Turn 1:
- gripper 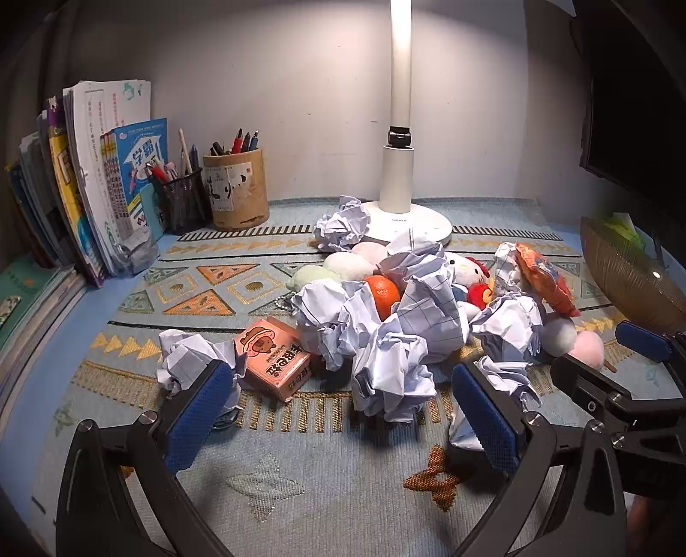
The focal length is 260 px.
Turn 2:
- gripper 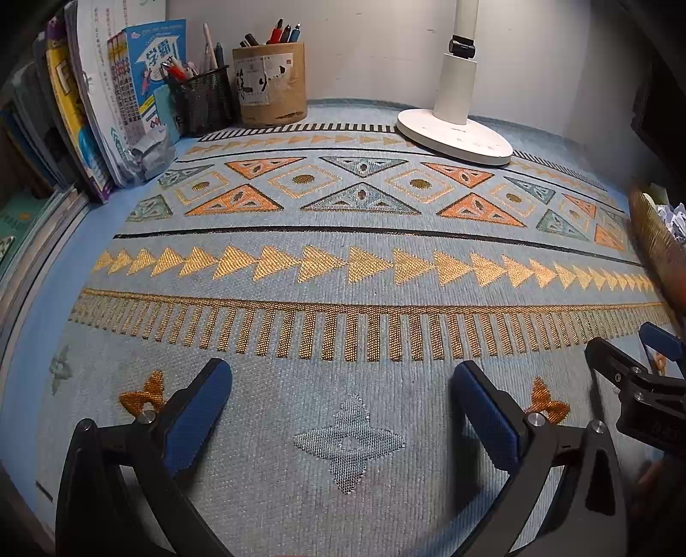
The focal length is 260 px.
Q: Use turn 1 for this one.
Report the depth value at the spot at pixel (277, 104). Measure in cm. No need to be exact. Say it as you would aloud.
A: thirty-five centimetres
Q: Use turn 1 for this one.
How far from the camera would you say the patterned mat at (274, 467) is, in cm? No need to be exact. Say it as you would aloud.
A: twelve centimetres
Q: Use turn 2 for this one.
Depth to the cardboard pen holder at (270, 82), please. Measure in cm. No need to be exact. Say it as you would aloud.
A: twenty-four centimetres
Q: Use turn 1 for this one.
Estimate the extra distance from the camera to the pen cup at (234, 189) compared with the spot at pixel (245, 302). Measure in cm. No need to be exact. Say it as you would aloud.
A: ten centimetres
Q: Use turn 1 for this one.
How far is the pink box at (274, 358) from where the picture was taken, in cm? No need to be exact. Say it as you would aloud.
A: seventeen centimetres
